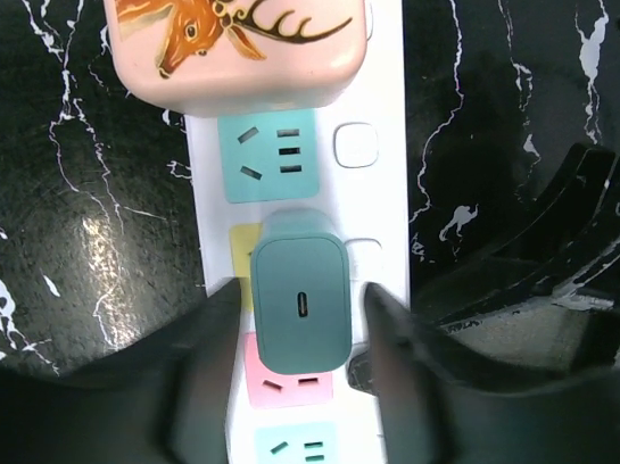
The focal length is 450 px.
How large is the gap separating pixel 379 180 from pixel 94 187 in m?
0.115

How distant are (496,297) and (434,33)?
0.390 ft

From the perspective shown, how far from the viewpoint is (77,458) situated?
48 mm

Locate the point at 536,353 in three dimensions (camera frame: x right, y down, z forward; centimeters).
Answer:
(7.5, 4.0, 14.6)

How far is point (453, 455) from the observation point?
0.061 m

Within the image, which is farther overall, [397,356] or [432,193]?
[432,193]

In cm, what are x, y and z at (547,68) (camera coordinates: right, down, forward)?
(11.2, -7.7, 20.7)

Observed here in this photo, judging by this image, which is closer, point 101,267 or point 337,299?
point 337,299

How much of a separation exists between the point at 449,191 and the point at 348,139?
73 millimetres

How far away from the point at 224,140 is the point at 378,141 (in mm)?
55

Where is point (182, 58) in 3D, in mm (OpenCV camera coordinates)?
(-28, -38, 97)

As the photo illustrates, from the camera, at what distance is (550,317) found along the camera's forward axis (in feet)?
0.459

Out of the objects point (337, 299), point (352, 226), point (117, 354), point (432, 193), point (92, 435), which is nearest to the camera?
point (92, 435)

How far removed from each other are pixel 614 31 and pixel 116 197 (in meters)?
0.241

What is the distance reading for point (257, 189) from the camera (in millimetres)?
161

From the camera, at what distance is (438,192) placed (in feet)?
0.683

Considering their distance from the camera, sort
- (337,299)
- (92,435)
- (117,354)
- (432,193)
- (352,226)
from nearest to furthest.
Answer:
1. (92,435)
2. (117,354)
3. (337,299)
4. (352,226)
5. (432,193)

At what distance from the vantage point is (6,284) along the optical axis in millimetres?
181

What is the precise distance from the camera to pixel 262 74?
99 millimetres

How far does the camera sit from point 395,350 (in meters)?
0.098

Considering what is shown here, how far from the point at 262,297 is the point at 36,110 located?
0.123 metres

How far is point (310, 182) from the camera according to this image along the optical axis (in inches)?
6.34

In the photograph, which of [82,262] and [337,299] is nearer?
[337,299]
